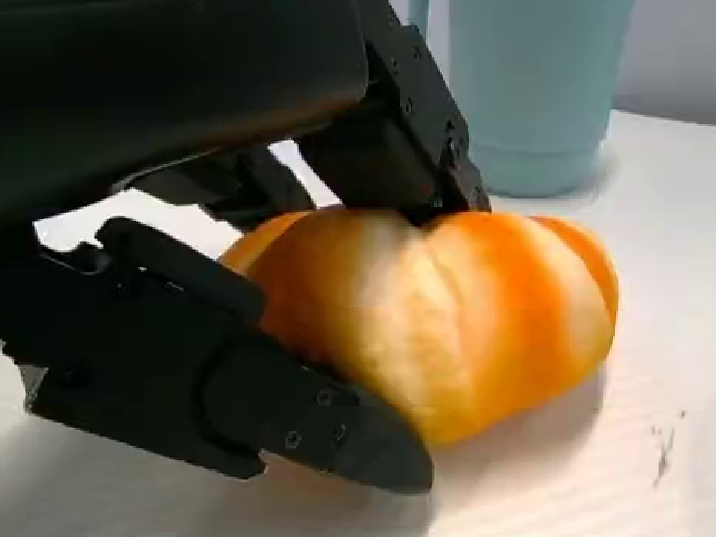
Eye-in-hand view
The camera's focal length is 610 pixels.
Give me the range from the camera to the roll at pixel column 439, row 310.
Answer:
Close to 12.0 cm.
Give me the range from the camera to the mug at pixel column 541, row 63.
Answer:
Close to 24.8 cm.
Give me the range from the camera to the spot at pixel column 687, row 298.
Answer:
Close to 20.2 cm.
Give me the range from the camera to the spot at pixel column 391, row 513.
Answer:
Close to 13.6 cm.
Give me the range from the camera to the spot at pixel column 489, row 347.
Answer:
Close to 12.2 cm.
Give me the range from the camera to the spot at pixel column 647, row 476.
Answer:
Close to 14.0 cm.
